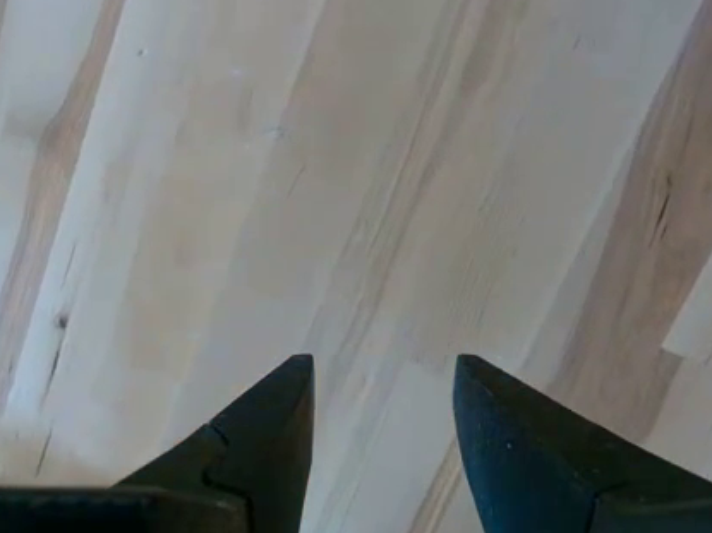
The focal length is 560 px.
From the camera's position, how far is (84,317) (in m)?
0.269

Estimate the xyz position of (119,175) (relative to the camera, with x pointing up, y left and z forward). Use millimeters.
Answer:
(43, 111, 258)

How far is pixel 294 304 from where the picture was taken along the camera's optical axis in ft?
0.814

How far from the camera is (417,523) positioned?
9.72 inches

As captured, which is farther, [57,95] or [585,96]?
[57,95]

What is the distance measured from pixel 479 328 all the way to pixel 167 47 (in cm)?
18.4

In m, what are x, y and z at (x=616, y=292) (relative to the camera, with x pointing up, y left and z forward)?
(-0.010, -0.103, 0.222)

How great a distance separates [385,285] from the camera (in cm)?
23.9

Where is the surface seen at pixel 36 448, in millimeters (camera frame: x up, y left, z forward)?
(-96, 168, 283)

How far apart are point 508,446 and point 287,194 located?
0.181 m

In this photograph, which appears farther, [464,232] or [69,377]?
[69,377]

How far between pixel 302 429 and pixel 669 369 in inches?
7.47

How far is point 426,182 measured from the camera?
232mm

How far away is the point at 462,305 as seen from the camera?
0.768ft

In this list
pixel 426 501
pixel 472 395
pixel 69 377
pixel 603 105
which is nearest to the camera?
pixel 472 395

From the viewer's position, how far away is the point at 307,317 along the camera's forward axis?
247mm

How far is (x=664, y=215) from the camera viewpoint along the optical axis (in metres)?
0.216

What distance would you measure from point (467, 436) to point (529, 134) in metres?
0.159

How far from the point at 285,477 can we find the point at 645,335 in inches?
7.60

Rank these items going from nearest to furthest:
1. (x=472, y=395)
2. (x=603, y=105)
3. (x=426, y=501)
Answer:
(x=472, y=395)
(x=603, y=105)
(x=426, y=501)

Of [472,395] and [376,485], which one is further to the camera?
[376,485]

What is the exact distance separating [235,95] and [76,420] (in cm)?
18.1

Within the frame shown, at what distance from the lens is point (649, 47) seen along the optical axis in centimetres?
21.2
